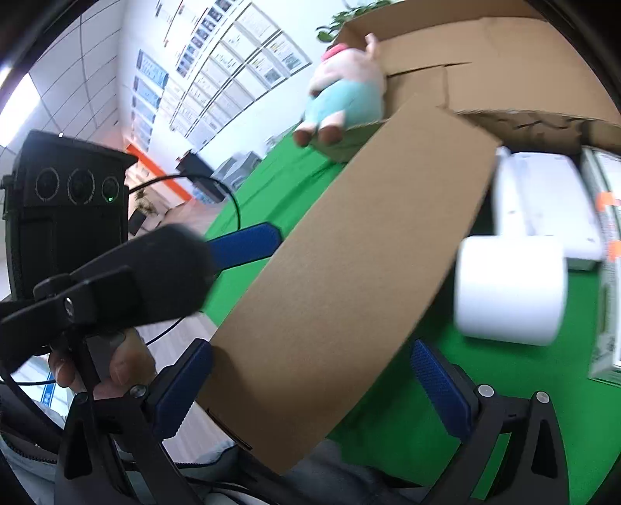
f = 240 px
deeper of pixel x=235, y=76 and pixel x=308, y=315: pixel x=235, y=76
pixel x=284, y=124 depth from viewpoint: 1.8 m
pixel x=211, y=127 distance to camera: 2.2 m
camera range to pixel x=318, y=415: 0.1 m
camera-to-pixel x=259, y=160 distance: 2.0 m
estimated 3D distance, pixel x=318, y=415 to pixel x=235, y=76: 2.2 m
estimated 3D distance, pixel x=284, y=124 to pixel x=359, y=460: 2.2 m
